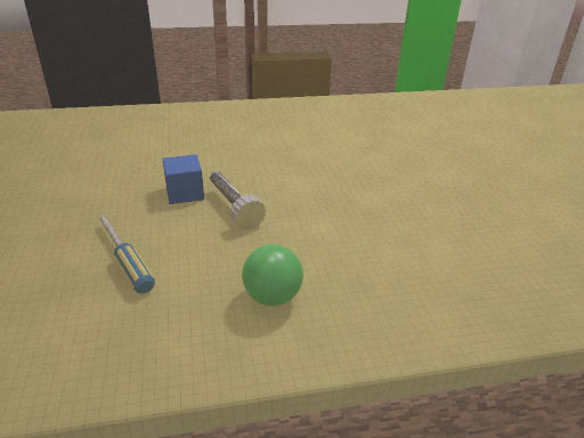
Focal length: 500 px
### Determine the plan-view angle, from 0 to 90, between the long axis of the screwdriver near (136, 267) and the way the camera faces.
approx. 35°

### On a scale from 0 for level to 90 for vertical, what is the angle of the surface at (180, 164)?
approx. 0°

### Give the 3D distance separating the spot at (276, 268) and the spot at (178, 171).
approx. 8 inches

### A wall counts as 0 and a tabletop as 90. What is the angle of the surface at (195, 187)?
approx. 0°

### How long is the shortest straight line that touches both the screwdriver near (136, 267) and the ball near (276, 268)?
approx. 3 inches

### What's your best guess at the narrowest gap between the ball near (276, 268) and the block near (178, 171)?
approx. 6 inches

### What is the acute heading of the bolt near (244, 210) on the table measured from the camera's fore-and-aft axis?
approx. 32°

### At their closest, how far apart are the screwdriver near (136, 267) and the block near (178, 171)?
approx. 3 inches

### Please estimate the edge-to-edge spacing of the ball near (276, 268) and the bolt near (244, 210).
approx. 3 inches

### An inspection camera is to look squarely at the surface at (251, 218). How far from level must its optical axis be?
approx. 0°

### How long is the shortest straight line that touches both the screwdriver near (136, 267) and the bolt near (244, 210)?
approx. 4 inches

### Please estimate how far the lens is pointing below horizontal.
approx. 35°

